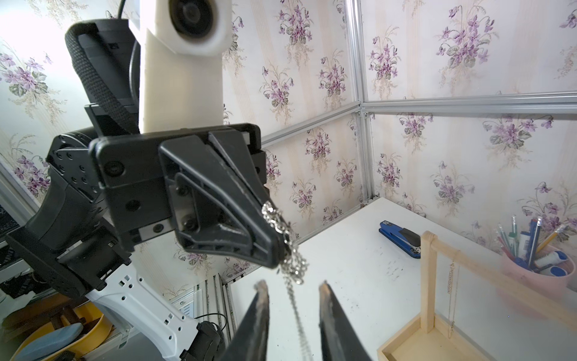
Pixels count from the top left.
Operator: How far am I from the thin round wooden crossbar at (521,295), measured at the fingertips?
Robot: 334 millimeters.
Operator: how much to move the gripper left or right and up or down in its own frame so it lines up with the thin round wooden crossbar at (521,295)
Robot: Right 284 millimeters, down 143 millimeters.
